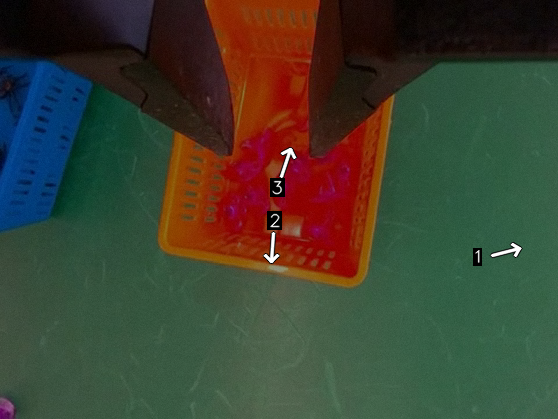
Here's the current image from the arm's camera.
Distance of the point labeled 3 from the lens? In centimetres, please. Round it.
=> The estimated depth of the point labeled 3 from the camera is 25 centimetres.
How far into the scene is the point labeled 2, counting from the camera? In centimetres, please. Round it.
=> The point labeled 2 appears at a camera distance of 20 centimetres.
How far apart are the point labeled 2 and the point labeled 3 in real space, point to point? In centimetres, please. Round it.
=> The Euclidean distance from the point labeled 2 to the point labeled 3 measures 9 centimetres.
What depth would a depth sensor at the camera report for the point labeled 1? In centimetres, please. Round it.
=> The point labeled 1 is at a depth of 22 centimetres.
